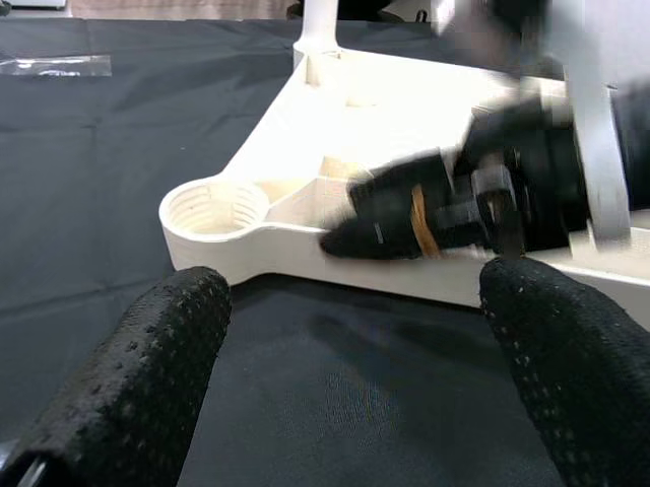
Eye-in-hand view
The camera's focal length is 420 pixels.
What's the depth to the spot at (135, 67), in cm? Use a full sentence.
The range from the camera to the spot at (135, 67) is 42.0 cm.
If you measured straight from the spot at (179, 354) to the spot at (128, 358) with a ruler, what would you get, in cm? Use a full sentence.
The direct distance between the spot at (179, 354) and the spot at (128, 358) works out to 1.1 cm.
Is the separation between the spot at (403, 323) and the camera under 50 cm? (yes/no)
Yes.
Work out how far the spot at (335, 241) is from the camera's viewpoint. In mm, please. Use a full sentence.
The distance from the camera to the spot at (335, 241) is 208 mm.
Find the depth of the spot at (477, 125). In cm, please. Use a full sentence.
Relative to the camera, the spot at (477, 125) sits at a depth of 17.0 cm.
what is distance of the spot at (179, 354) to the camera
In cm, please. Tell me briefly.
The spot at (179, 354) sits 7.1 cm from the camera.
